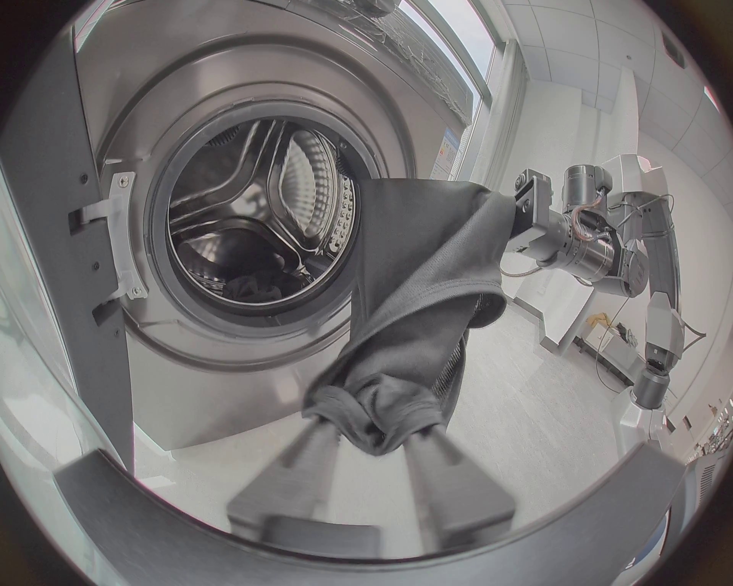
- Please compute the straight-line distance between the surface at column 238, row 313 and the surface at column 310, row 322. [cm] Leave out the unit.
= 12.0
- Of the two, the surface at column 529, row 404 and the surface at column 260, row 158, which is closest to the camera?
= surface at column 260, row 158
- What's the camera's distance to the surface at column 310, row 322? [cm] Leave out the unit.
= 32.9
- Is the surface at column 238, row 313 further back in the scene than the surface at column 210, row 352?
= yes
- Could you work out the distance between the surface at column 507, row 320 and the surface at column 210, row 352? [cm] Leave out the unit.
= 203.9
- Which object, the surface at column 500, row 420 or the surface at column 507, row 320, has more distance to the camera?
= surface at column 507, row 320
